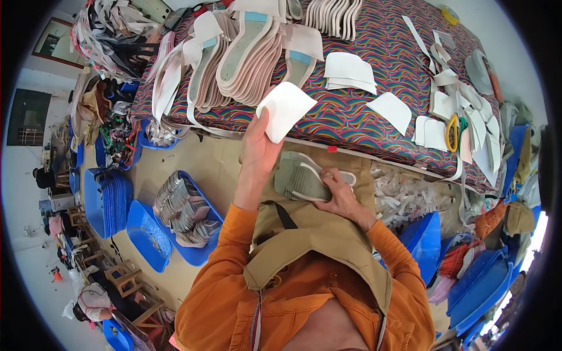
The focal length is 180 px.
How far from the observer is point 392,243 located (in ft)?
1.180

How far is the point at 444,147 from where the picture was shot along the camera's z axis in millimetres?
326

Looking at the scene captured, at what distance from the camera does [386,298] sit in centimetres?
16.8

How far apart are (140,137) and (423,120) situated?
1.753m

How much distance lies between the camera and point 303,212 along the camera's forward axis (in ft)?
1.424

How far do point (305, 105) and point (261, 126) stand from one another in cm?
9.0

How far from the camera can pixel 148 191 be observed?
1.362 metres

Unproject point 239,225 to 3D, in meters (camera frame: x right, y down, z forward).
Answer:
(-0.082, 0.111, 0.363)

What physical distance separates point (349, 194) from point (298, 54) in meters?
0.373

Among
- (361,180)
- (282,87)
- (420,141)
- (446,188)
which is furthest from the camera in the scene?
(446,188)

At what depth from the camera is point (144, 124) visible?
113.9 cm

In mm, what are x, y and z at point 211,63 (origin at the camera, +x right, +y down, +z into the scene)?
(-145, -236, 317)

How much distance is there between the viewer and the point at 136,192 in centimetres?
140.7

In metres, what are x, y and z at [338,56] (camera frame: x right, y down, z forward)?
(0.141, -0.278, 0.345)

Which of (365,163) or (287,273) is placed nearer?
(287,273)

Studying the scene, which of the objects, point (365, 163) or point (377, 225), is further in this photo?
point (365, 163)

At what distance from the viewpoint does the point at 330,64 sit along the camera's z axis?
14.06 inches

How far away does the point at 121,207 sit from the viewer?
1.209 meters

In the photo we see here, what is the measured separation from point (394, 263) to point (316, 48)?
55.6 cm

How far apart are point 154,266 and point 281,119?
1750mm

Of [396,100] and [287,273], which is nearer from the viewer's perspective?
[287,273]

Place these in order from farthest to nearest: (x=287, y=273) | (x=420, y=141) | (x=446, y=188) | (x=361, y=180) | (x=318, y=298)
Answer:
1. (x=446, y=188)
2. (x=361, y=180)
3. (x=420, y=141)
4. (x=287, y=273)
5. (x=318, y=298)

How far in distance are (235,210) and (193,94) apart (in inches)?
10.47
